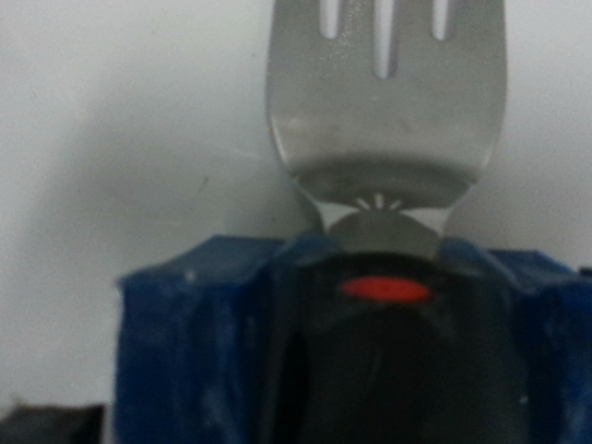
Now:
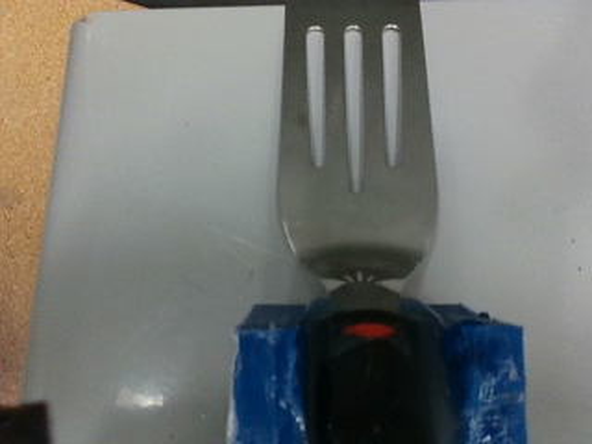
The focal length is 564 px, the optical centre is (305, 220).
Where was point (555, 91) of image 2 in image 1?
out of view
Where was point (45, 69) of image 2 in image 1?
out of view
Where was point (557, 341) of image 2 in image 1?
out of view
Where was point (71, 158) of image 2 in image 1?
out of view
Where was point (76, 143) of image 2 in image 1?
out of view
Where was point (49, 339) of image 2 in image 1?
out of view
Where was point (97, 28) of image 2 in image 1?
out of view
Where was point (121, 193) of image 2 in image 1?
[35, 94]
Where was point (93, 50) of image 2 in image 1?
out of view
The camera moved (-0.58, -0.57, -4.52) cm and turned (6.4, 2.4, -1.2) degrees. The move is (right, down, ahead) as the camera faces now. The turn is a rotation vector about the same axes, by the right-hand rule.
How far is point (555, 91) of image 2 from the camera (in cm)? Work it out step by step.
In image 1: out of view, so can't triangulate
Depth by eye ≈ 16.3 cm
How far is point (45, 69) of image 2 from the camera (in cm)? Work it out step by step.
In image 1: out of view, so can't triangulate
Depth by eye ≈ 46.2 cm
